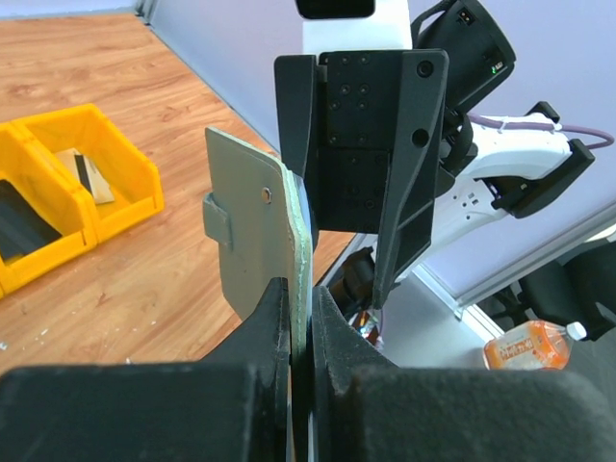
Looking at the spot at (45, 309) and the spot at (195, 174), what sits nearer the lens is the spot at (45, 309).
The scene depth at the spot at (327, 238) is 855 millimetres.
Along the camera's viewing axis, the spot at (70, 233) is 535 millimetres out.
From the lens, the spot at (134, 47) is about 857 millimetres away.
Looking at the spot at (380, 54) and the spot at (500, 198), the one further back is the spot at (500, 198).
